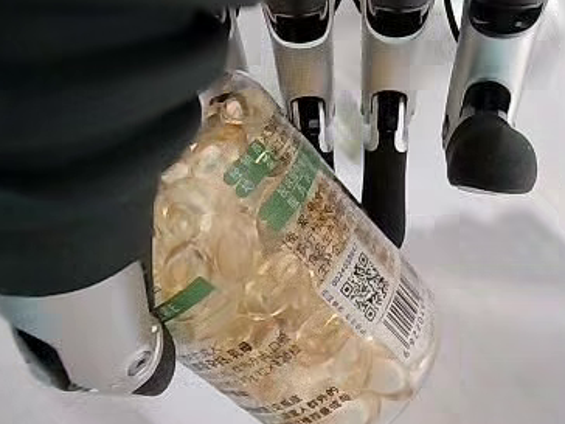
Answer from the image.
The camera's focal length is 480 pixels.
- distance the spot at (255,143) to the bottle near (292,281): 28 millimeters
- camera range to the bottle near (292,281): 95 millimeters
- which nearer the spot at (291,202) vs the spot at (81,93): the spot at (81,93)
